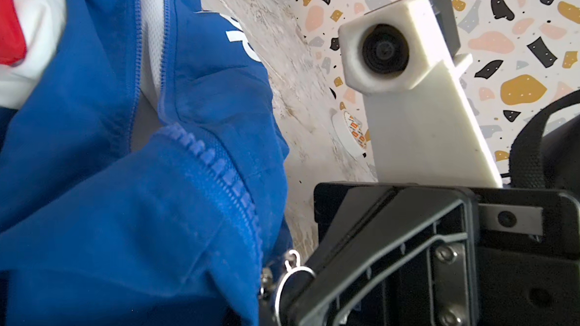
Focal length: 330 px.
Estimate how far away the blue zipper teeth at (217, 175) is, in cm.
9.4
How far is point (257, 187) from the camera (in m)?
0.10
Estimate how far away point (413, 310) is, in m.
0.12
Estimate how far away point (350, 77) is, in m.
0.14
